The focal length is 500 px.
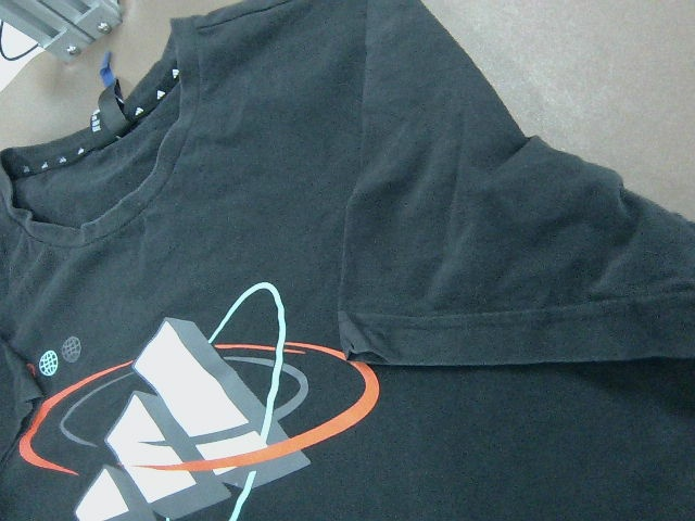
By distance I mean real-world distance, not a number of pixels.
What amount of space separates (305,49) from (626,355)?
0.810 ft

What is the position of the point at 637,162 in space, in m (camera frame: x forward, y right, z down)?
(0.237, 0.136, -0.046)

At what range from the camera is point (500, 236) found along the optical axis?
9.22 inches

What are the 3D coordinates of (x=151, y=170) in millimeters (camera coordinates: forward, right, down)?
(345, -136, -61)

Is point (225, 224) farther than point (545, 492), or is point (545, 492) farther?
point (225, 224)

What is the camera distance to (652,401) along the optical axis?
21.1cm

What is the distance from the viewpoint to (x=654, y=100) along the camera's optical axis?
23.8 cm

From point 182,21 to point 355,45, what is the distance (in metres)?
0.134

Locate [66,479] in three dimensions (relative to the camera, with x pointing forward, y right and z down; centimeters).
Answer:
(32.1, -18.1, 14.1)

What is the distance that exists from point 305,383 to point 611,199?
175mm

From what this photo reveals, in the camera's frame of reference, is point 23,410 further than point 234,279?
Yes

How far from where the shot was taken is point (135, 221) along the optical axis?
339 mm

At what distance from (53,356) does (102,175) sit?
0.429 ft

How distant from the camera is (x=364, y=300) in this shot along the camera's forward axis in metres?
0.264

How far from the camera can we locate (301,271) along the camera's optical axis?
0.287 meters

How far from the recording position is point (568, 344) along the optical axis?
22.2 cm

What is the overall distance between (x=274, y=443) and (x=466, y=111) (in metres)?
0.203

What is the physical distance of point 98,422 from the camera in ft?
1.051

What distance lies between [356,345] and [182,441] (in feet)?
0.411

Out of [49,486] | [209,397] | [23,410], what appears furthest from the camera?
[23,410]

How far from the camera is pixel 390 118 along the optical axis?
0.280 metres

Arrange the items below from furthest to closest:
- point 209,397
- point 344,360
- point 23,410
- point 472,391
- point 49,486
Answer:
1. point 23,410
2. point 49,486
3. point 209,397
4. point 344,360
5. point 472,391

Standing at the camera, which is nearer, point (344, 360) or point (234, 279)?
point (344, 360)
